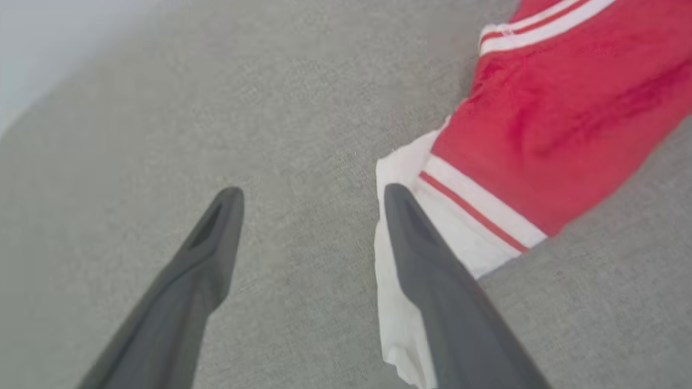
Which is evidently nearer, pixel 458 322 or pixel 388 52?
pixel 458 322

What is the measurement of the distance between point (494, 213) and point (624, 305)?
92mm

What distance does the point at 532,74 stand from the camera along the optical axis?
181mm

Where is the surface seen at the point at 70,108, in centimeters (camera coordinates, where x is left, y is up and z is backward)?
(25.8, 8.0, -31.6)

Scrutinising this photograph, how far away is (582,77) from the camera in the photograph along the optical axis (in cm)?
17.9

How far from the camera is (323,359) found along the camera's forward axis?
21.1cm

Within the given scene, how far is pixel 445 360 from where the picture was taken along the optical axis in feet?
0.22

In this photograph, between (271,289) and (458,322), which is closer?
(458,322)

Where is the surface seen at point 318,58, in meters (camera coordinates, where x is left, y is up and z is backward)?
(0.021, 0.103, -0.264)

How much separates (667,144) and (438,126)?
0.13 metres

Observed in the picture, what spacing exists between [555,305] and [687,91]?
0.426 feet

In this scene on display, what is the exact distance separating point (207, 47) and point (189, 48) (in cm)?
1.9

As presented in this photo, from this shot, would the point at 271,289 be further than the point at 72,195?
No

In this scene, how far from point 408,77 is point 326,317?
16.4cm

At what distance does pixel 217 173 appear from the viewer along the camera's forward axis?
0.26m

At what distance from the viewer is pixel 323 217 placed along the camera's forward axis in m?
0.23

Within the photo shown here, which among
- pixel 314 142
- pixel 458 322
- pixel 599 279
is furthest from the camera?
pixel 314 142

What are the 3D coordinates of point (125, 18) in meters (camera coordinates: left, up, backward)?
(0.306, 0.244, -0.466)

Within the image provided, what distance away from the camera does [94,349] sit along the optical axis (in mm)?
241

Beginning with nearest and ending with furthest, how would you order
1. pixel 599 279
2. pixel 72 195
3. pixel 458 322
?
pixel 458 322 < pixel 599 279 < pixel 72 195

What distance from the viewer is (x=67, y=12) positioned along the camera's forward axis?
1.397ft

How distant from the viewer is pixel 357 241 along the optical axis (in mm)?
222

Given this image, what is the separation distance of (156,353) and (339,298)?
160 mm
